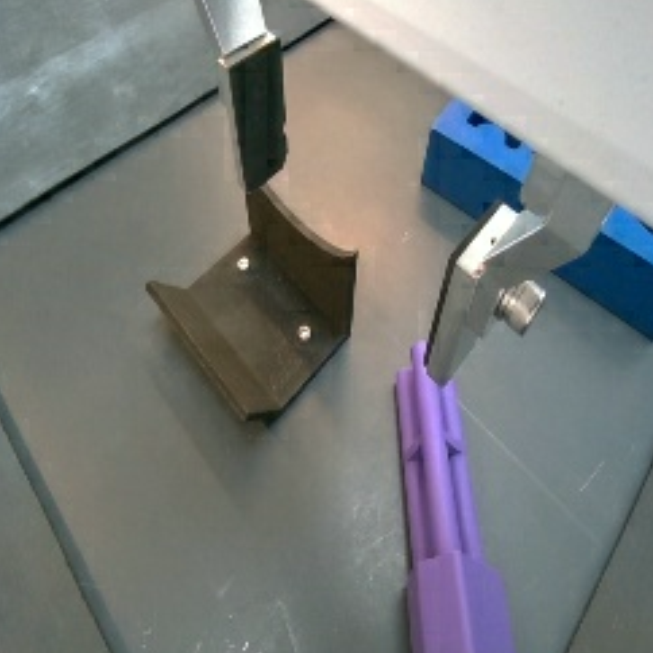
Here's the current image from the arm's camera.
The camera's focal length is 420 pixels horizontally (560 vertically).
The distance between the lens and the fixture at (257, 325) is 0.339 m.
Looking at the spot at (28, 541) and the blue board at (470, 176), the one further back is the blue board at (470, 176).
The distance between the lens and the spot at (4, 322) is 0.344 m.
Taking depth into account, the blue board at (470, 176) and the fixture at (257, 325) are 0.219 m apart.
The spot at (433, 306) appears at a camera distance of 0.360 m.
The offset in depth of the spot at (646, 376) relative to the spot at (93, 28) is -0.090 m.
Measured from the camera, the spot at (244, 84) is 0.152 m away.
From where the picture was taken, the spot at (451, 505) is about 0.244 m away.
